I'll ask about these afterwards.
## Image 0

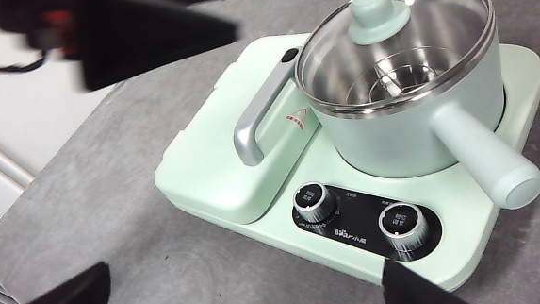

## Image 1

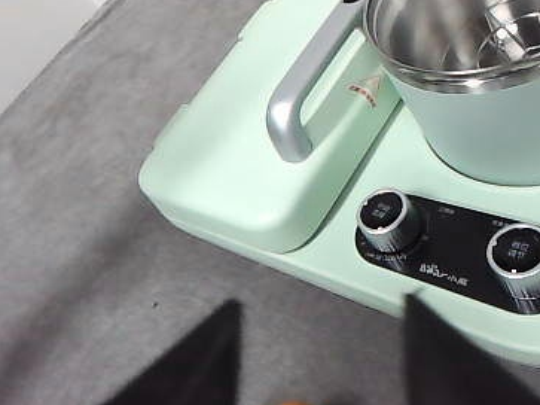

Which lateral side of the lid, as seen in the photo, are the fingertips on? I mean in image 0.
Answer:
Left.
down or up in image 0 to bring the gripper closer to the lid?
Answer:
Up.
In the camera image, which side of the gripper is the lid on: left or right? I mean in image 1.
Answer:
Right.
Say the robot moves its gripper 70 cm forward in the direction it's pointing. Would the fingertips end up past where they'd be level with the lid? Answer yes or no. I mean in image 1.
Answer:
Yes.
